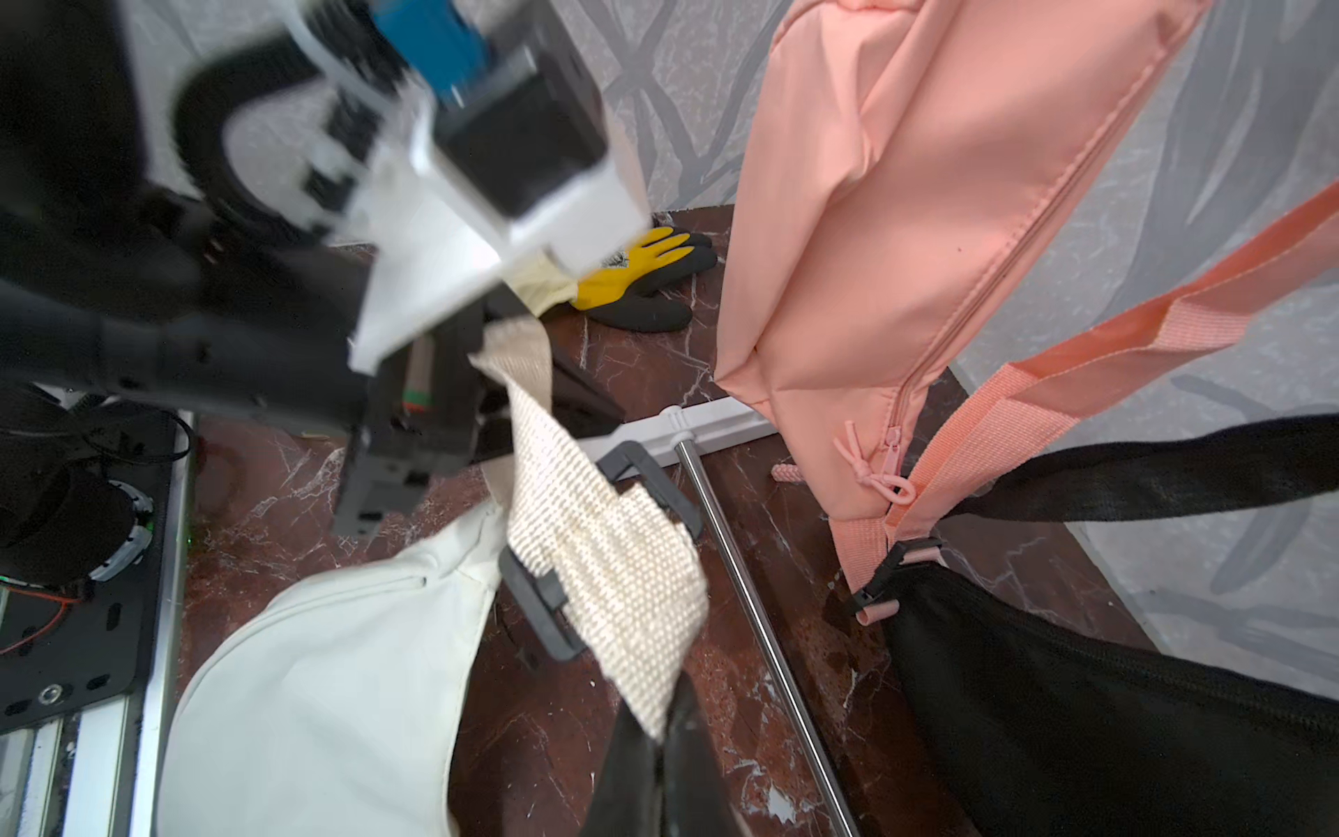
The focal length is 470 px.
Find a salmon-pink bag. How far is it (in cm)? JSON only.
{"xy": [941, 123], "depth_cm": 17.0}
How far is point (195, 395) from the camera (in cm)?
12.8
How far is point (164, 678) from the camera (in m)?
0.29
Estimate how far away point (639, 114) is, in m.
0.54
